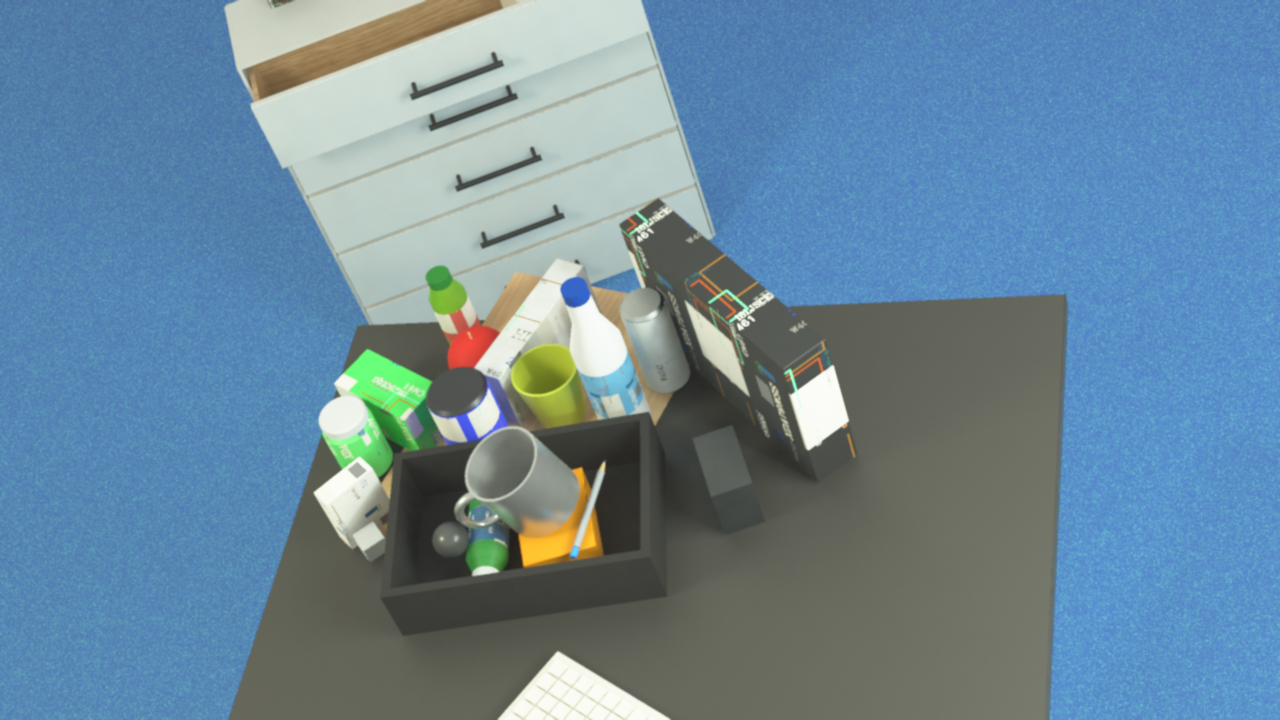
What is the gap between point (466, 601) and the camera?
7.384 feet

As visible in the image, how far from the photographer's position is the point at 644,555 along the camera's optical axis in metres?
2.194

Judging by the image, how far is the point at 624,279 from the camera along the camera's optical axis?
3776 mm

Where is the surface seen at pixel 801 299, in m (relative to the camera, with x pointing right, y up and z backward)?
(0.282, 0.106, -3.635)

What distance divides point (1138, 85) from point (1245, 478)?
91.0cm

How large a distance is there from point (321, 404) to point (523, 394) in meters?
1.447

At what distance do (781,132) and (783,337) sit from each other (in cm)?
179.8

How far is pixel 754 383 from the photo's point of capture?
2272mm

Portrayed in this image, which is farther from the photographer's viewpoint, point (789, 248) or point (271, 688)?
point (789, 248)

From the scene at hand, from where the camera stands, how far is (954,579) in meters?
2.168

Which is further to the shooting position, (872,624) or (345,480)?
(345,480)

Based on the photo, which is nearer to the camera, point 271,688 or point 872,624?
point 872,624

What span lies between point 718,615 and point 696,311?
33.6 centimetres

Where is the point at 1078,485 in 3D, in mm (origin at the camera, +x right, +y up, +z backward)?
(680, -195, -3233)

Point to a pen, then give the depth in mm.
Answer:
(587,512), 2274 mm

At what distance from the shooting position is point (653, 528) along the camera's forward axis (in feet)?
7.329

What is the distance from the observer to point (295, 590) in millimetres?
2381

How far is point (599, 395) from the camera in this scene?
234.9 centimetres
